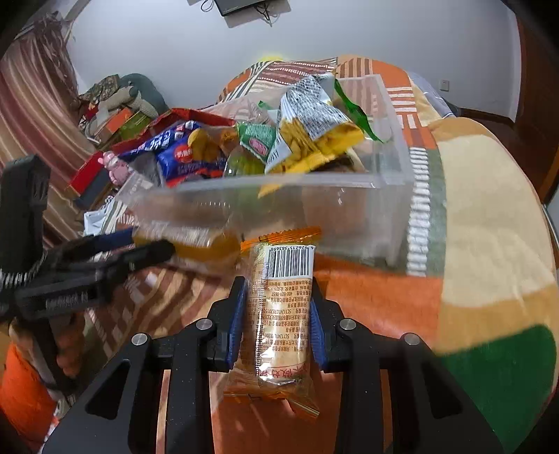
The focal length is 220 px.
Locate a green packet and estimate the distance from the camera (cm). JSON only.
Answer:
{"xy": [260, 141], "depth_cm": 13.3}

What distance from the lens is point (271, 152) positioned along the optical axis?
0.387 ft

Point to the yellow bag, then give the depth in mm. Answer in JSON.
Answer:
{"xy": [314, 133], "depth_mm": 98}

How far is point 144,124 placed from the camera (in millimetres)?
1276

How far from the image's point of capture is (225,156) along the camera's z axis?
0.185 m

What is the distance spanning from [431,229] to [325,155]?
0.325 feet

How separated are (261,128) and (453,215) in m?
0.158

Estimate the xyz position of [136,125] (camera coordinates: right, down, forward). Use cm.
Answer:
(-101.0, -78.5, 121.5)

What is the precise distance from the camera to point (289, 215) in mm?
123

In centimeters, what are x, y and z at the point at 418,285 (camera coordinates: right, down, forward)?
(9.3, 3.4, 11.3)

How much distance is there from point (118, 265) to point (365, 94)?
9.88 inches

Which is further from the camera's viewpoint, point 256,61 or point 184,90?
point 184,90

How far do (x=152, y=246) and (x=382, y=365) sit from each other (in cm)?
15.5

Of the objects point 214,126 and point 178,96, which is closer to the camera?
point 214,126

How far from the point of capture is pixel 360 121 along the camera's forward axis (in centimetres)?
14.8

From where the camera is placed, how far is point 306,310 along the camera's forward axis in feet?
0.301

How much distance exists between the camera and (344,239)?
0.127 meters

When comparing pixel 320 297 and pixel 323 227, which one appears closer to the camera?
pixel 320 297

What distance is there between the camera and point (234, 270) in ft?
0.513
